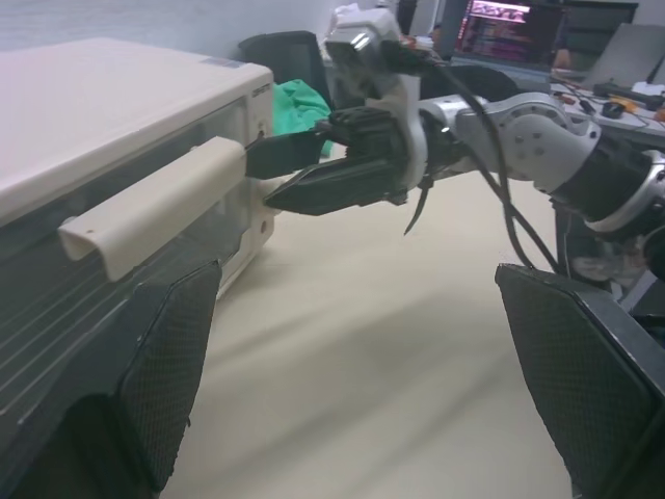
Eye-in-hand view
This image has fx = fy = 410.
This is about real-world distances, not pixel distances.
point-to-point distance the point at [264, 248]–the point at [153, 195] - 0.25 m
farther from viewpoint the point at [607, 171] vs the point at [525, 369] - The point at [607, 171]
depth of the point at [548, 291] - 0.08 m
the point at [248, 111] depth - 0.30 m
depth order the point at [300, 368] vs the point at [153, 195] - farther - The point at [300, 368]
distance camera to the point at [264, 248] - 0.44 m
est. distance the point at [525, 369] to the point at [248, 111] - 0.27 m
